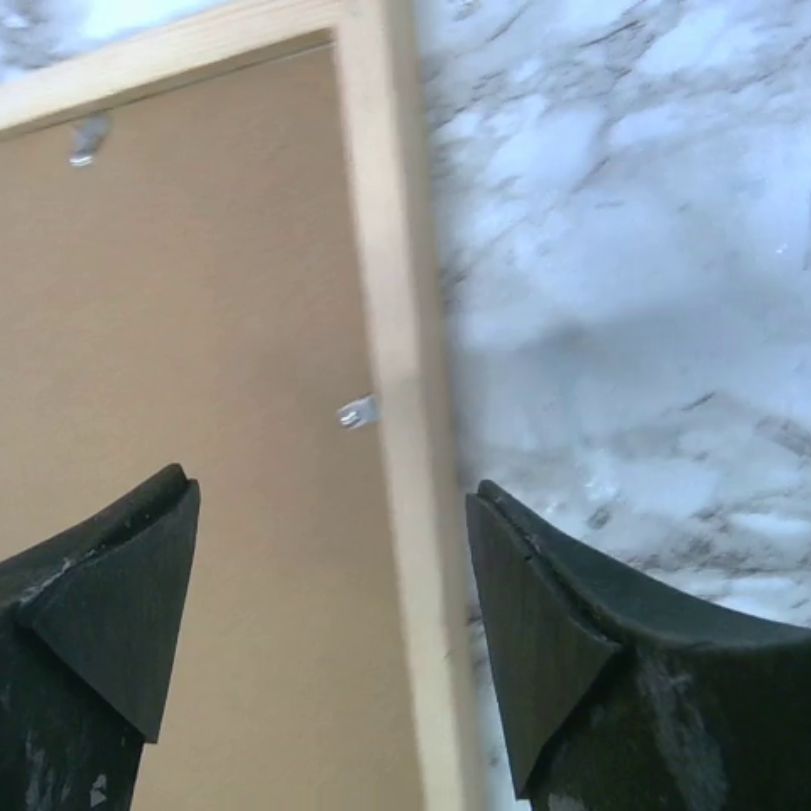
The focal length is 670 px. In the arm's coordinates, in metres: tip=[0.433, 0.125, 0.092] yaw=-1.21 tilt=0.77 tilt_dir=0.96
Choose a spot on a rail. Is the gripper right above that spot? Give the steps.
Rail: pixel (392, 338)
Where the gripper would land: (444, 422)
Error right in the image: about -0.017 m
Error up in the image: about 0.026 m
Image right, in the arm's axes = (cos(yaw), sin(yaw)) = (cos(-1.21), sin(-1.21)) = (0.353, -0.936)
Image up, in the arm's axes = (-sin(yaw), cos(yaw)) = (0.936, 0.353)
Move = error right * image right + error up * image up = -0.017 * (0.353, -0.936) + 0.026 * (0.936, 0.353) = (0.018, 0.025) m
Goal = tip + move = (0.433, 0.125) + (0.018, 0.025) = (0.451, 0.150) m
Length of the move = sqrt(0.018^2 + 0.025^2) = 0.031 m
Lined up (within 0.02 m)? 0.031 >= 0.02, so no
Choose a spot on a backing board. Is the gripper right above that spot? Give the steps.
Backing board: pixel (114, 338)
Where the gripper would land: (444, 422)
Error right in the image: about -0.141 m
Error up in the image: about 0.019 m
Image right, in the arm's axes = (cos(yaw), sin(yaw)) = (cos(-1.21), sin(-1.21)) = (0.353, -0.936)
Image up, in the arm's axes = (-sin(yaw), cos(yaw)) = (0.936, 0.353)
Move = error right * image right + error up * image up = -0.141 * (0.353, -0.936) + 0.019 * (0.936, 0.353) = (-0.032, 0.139) m
Goal = tip + move = (0.433, 0.125) + (-0.032, 0.139) = (0.401, 0.264) m
Length of the move = sqrt((-0.032)^2 + 0.139^2) = 0.143 m
Lined up (within 0.02 m)? 0.143 >= 0.02, so no
